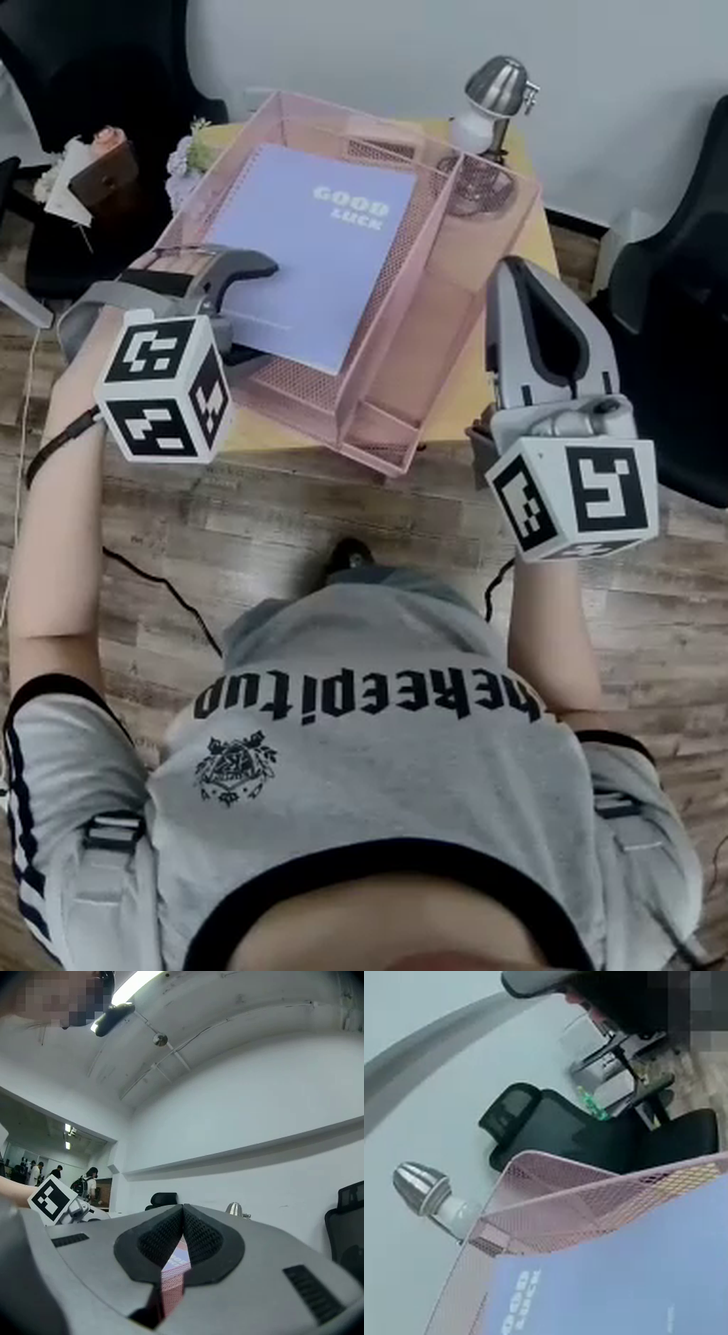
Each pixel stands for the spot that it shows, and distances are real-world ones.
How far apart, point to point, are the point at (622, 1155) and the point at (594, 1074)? 5.8 feet
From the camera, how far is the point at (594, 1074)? 9.3 feet
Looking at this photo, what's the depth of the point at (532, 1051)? 7.0 feet
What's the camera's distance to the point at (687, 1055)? 8.7 feet
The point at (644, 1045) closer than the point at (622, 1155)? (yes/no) no
